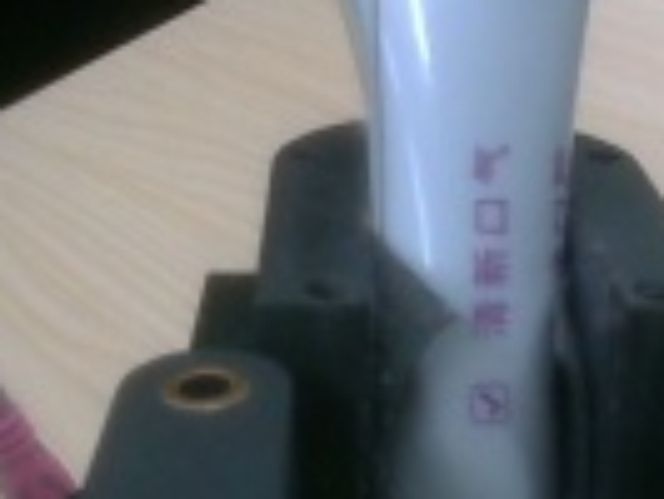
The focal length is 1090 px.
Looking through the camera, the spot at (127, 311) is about 411 millimeters away.
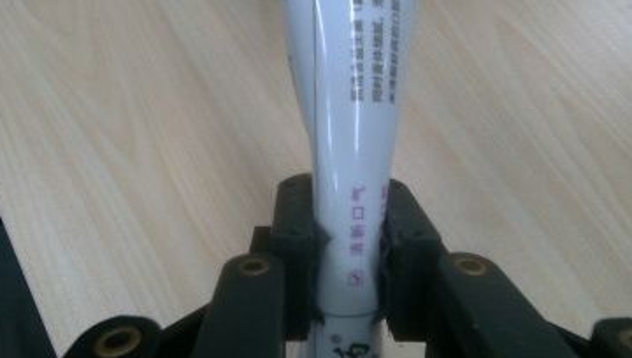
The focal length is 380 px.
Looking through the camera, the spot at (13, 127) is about 176 millimeters away.
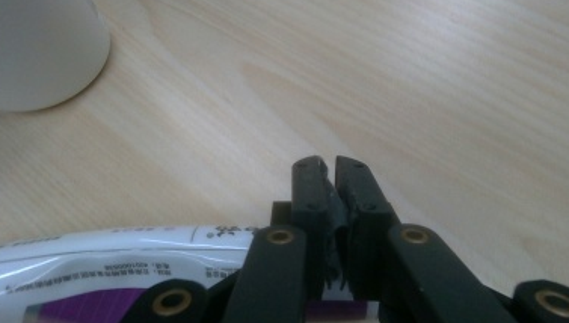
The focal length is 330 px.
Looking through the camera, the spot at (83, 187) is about 146 millimeters away.
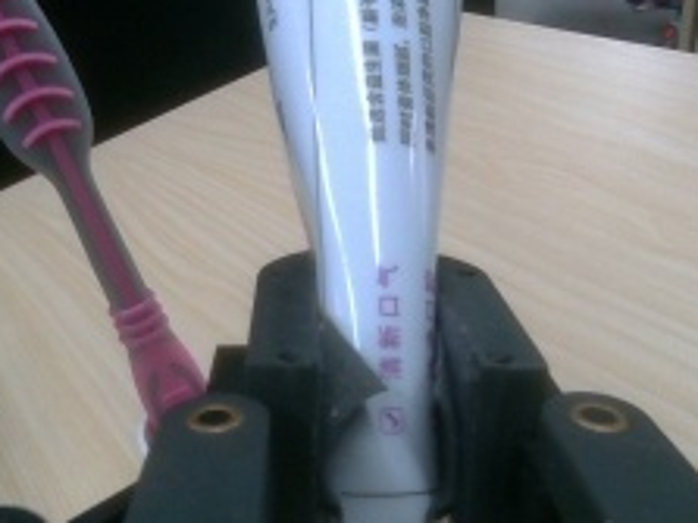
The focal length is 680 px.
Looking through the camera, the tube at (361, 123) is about 90 millimeters away.
